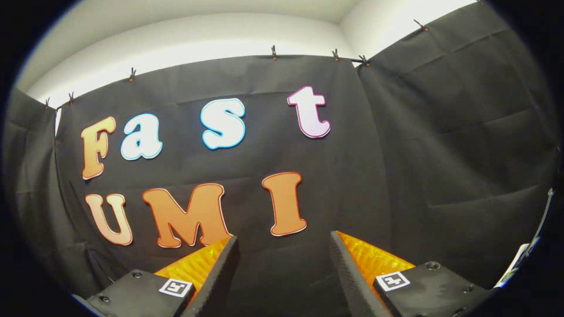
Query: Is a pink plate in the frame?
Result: no
Query: Point to a black cloth wall. (Use "missing" if it's out of view.)
Result: column 430, row 146
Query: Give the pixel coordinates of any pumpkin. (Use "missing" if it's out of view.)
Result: missing
